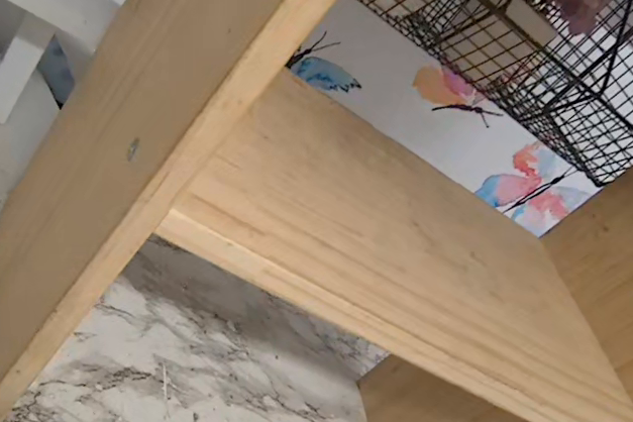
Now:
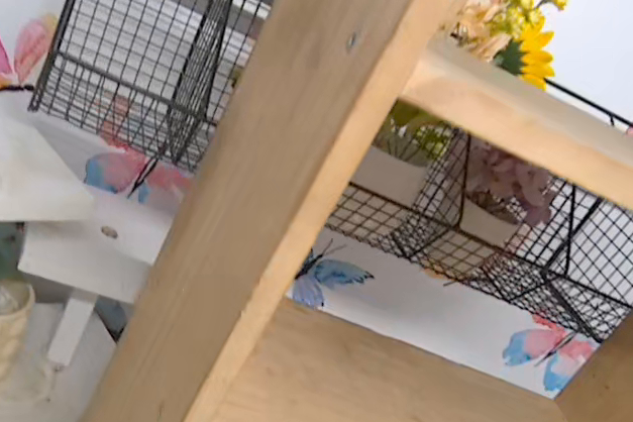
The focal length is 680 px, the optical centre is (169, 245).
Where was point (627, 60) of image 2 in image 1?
out of view
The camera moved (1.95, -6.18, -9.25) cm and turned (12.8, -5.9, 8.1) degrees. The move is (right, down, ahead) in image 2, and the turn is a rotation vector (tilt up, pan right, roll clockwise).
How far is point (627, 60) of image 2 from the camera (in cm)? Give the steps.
In image 1: out of view, so can't triangulate
Estimated depth ≈ 66.4 cm
